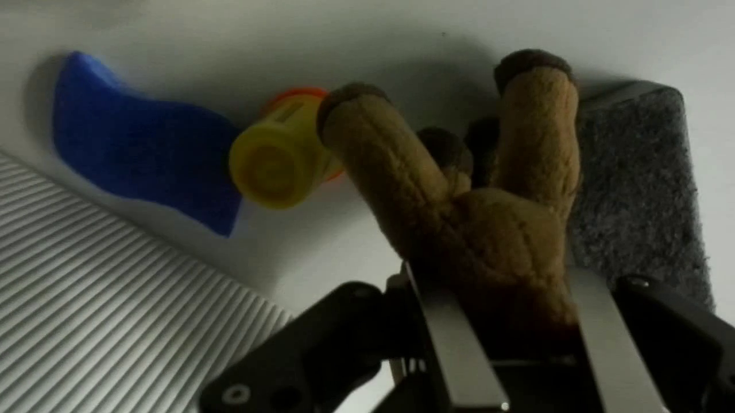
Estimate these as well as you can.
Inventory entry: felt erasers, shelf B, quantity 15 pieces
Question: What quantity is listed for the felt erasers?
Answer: The listed quantity is 15 pieces.

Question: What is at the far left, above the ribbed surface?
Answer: A wavy blue object

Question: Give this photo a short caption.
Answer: Plush toy held in a gripper

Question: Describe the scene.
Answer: A gripper holds a brown plush toy with darker brown tips on its limbs. Behind it, on a pale surface, are a wavy blue object, a small yellow tub with an orange-red rim and a dark grey, felt-like block. A ribbed, light-coloured surface fills the lower left.

Question: Calculate the distance from the surface at (140, 32) to the yellow tub at (287, 144). Answer in millimetres.
Answer: 116 mm.

